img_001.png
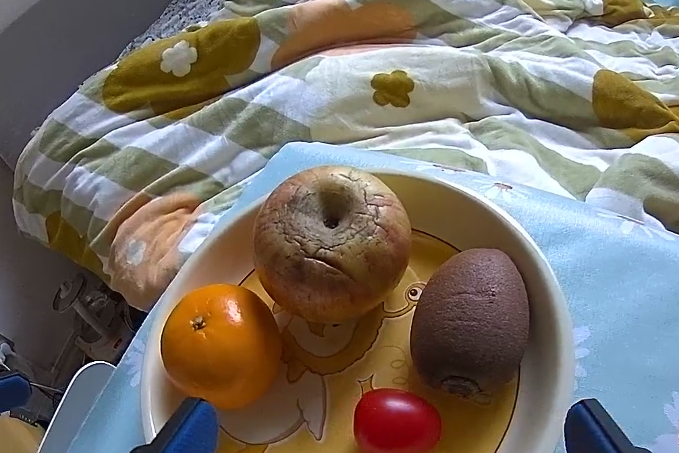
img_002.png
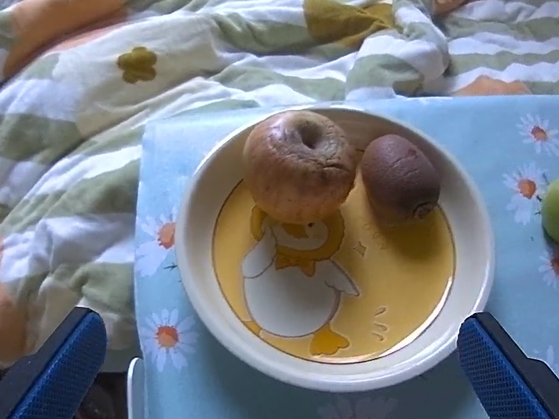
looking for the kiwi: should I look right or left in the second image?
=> right
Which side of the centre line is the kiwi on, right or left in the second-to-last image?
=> right
